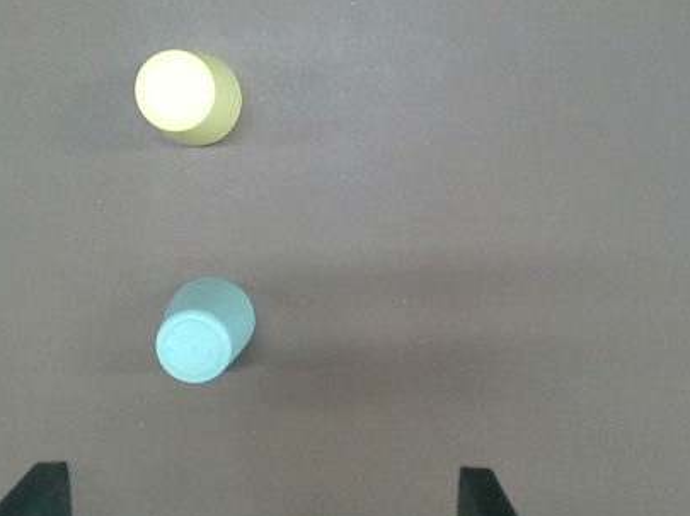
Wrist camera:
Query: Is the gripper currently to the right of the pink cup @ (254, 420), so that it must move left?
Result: Not in view.
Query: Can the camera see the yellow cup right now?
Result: Yep.
